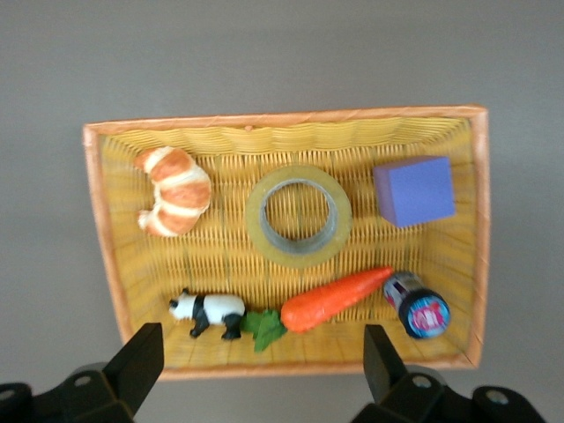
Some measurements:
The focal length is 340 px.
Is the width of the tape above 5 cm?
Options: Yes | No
Yes

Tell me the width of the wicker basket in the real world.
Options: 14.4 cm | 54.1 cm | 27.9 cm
27.9 cm

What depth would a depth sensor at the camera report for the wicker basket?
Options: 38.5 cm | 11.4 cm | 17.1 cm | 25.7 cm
38.5 cm

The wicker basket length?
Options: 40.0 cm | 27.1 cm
40.0 cm

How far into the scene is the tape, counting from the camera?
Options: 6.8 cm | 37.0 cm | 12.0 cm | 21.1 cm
37.0 cm

